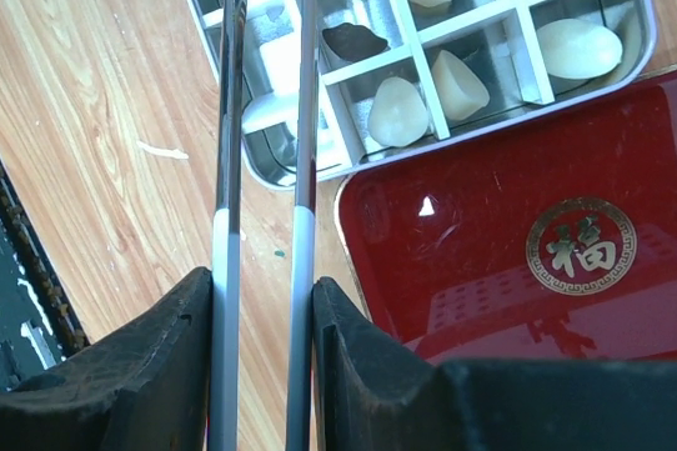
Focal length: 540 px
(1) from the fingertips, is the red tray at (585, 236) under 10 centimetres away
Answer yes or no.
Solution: No
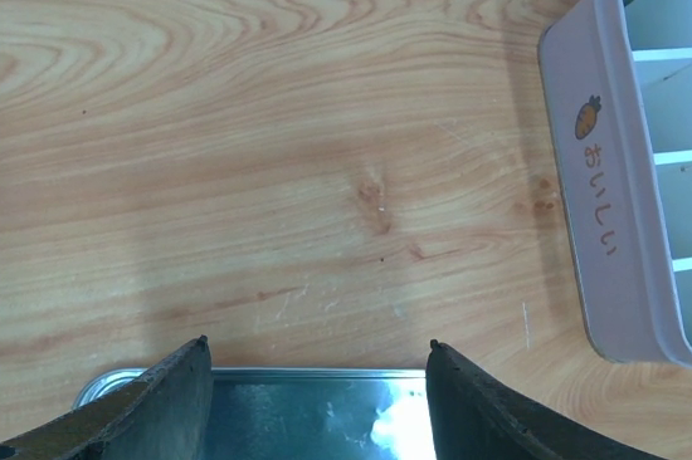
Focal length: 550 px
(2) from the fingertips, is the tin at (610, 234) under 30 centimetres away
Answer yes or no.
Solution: Yes
